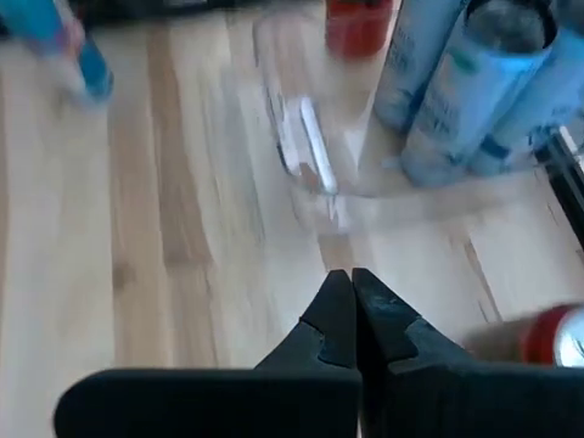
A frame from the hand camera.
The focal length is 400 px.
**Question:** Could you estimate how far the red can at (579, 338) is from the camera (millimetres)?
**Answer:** 192 mm.

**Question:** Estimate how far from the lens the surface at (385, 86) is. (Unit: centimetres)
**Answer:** 35.2 cm.

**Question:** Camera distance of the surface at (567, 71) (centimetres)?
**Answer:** 22.4 cm.

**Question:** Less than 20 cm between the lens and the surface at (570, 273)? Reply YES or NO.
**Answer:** NO.

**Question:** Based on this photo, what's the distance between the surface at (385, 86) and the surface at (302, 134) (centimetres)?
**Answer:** 8.8 cm.

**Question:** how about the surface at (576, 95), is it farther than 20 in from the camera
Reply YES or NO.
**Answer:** NO.

